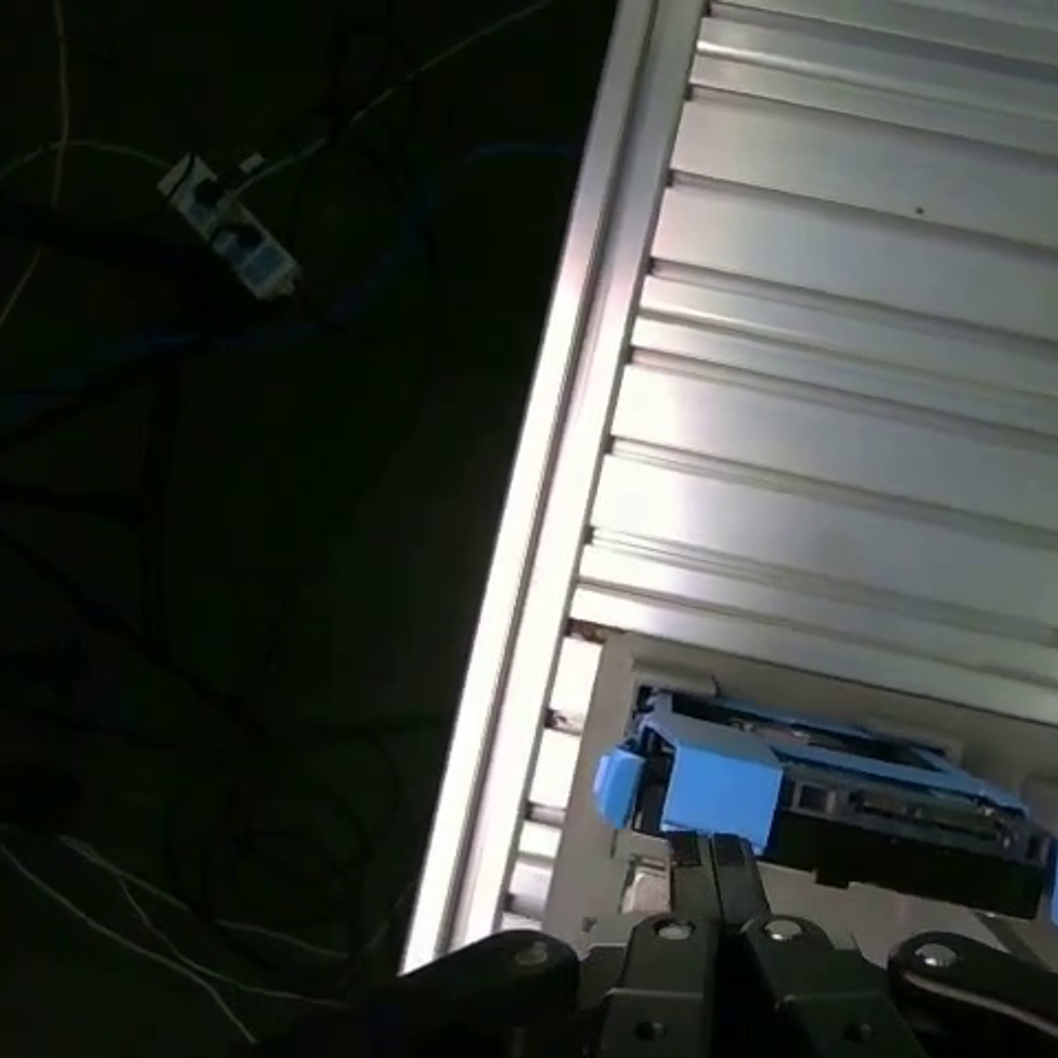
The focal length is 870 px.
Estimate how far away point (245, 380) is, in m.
1.215
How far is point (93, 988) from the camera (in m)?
1.208
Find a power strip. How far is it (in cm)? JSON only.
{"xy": [192, 188], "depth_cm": 120.7}
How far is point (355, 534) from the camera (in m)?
1.205
